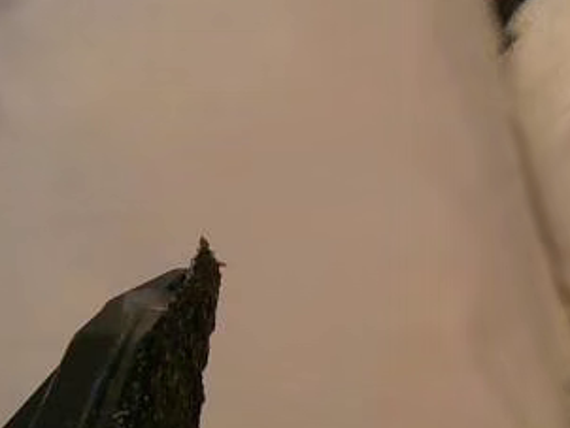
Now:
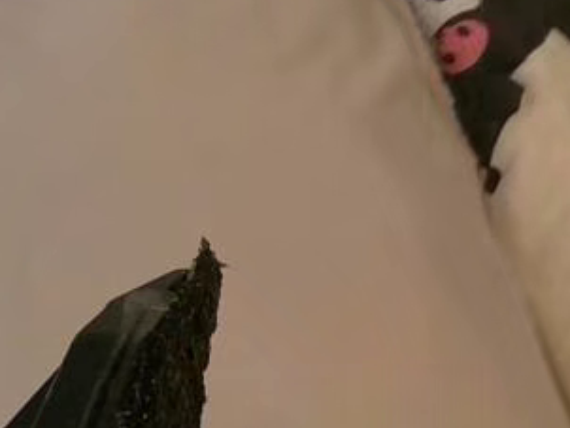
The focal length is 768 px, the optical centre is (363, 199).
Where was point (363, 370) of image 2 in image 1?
[372, 81]
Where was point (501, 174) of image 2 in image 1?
[514, 38]
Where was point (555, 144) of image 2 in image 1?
[561, 17]
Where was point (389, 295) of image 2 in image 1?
[400, 45]
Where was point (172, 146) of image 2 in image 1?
out of view
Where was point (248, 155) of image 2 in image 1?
out of view
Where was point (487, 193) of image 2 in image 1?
[501, 54]
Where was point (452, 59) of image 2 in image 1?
out of view
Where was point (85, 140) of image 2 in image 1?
out of view
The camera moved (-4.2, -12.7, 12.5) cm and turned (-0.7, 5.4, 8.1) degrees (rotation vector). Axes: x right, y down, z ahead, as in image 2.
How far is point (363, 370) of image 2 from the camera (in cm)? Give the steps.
Match in image 1: (372, 81)
Lens distortion: small
Without the rotation = (372, 81) rotated by (0.7, -5.4, -8.1) degrees = (282, 76)
Shift in y = 76 - 370 = -294 px
Pixels from centre = 76 - 199 = -123 px
Depth = (focal length × move down - pixels from centre × move ahead) / shift = (768 × (-12.7) - (-123) × 12.5) / (-294) = (-9753.6 - (-1537.5)) / (-294) = -8216.1 / (-294) = 27.9 cm
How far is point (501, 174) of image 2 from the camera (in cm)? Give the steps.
Match in image 1: (514, 38)
Lens distortion: small
Without the rotation = (514, 38) rotated by (0.7, -5.4, -8.1) degrees = (416, 16)
Shift in y = 16 - 174 = -158 px
Pixels from centre = 16 - 199 = -183 px
Depth = (focal length × move down - pixels from centre × move ahead) / shift = (768 × (-12.7) - (-183) × 12.5) / (-158) = (-9753.6 - (-2287.5)) / (-158) = -7466.1 / (-158) = 47.3 cm
